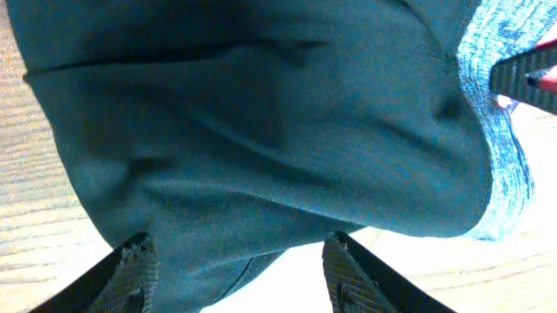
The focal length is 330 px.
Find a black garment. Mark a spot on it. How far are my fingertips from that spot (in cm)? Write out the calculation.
Where the fingertips would meet: pixel (238, 248), depth ≈ 9.5 cm
Black garment: pixel (242, 76), depth ≈ 16.3 cm
Ahead = object depth - fingertip depth = 16.3 - 9.5 = 6.8 cm
Right of the fingertips ≈ 0.1 cm
Down from the fingertips ≈ -6.2 cm
Distance = √(ahead² + right² + down²) = √(6.8² + 0.1² + (-6.2)²) = 9.2 cm
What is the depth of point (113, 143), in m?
0.16
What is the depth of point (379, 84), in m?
0.18
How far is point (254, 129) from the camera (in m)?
0.17
